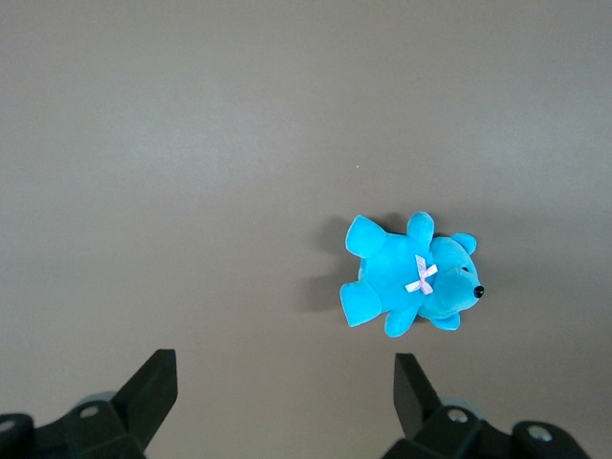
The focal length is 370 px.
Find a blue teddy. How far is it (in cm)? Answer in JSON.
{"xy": [417, 273], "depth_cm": 51.1}
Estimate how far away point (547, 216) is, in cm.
52.3
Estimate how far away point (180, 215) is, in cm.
55.1
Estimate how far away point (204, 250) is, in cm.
55.7
